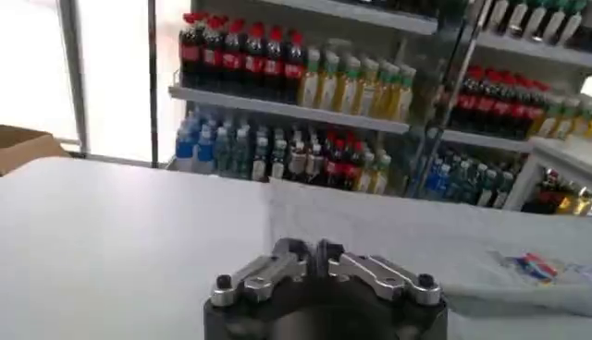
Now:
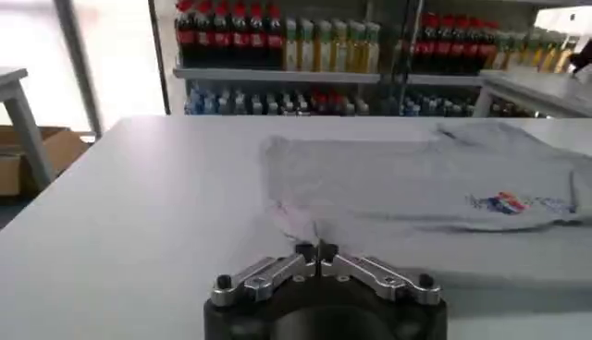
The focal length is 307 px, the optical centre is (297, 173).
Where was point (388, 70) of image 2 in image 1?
[420, 121]
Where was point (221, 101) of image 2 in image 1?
[221, 130]
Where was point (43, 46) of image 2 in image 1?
[38, 43]
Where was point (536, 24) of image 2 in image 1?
[583, 91]
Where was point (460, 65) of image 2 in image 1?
[501, 125]
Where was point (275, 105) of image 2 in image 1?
[282, 144]
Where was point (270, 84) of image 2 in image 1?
[281, 117]
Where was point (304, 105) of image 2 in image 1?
[317, 148]
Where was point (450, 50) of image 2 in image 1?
[494, 108]
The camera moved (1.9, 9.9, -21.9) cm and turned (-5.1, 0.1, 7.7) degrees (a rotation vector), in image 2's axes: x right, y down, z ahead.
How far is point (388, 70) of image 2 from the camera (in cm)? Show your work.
Same point in image 1: (420, 121)
Lens distortion: small
Without the rotation = (420, 121) rotated by (5.1, -0.1, -7.7) degrees = (412, 76)
Shift in x = 412 - 388 = 24 px
Pixels from centre = 412 - 297 = 115 px
Depth = (focal length * move right - pixels from centre * move ahead) / shift = (307 * 1.9 - 115 * (-21.9)) / 24 = (583.3 - (-2518.5)) / 24 = 3101.8 / 24 = 129.2 cm
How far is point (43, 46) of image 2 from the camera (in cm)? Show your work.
Same point in image 1: (38, 43)
Lens distortion: small
Without the rotation = (38, 43) rotated by (5.1, -0.1, -7.7) degrees = (10, 47)
Shift in x = 10 - 43 = -33 px
Pixels from centre = 10 - 297 = -287 px
Depth = (focal length * move right - pixels from centre * move ahead) / shift = (307 * 1.9 - (-287) * (-21.9)) / (-33) = (583.3 - 6285.3) / (-33) = -5702 / (-33) = 172.8 cm
